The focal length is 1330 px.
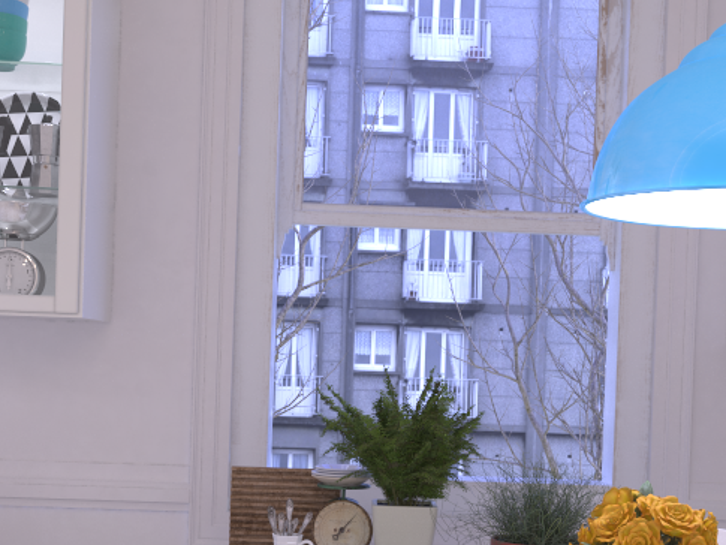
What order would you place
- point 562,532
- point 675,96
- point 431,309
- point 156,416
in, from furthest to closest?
point 431,309 > point 156,416 > point 562,532 > point 675,96

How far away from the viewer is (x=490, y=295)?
7.22m

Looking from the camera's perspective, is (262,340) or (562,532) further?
(262,340)

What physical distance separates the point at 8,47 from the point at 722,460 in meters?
2.29

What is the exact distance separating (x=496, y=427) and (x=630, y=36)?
356 centimetres

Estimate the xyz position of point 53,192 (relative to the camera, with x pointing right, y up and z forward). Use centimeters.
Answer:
(-80, 20, 349)

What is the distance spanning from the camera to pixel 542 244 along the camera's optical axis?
7.23m

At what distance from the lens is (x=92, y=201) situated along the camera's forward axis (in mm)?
3578

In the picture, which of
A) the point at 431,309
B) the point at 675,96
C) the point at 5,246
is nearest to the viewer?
the point at 675,96

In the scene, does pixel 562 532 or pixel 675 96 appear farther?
pixel 562 532

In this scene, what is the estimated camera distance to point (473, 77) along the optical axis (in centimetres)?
406

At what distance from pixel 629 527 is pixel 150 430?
7.18 ft

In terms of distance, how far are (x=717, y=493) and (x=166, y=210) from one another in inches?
71.0

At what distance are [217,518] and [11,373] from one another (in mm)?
729

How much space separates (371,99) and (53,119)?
1.00 m

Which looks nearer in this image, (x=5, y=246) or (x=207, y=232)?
(x=5, y=246)

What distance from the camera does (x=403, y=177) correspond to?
4043mm

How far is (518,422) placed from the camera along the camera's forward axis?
23.5ft

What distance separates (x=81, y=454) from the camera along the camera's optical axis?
12.6ft

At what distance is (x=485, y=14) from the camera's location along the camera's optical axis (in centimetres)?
407

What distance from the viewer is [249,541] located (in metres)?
3.51

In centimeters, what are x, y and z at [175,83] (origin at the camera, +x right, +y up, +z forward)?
(-54, 54, 391)

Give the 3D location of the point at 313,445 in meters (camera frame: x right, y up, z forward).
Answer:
(-0.27, -0.94, 7.16)
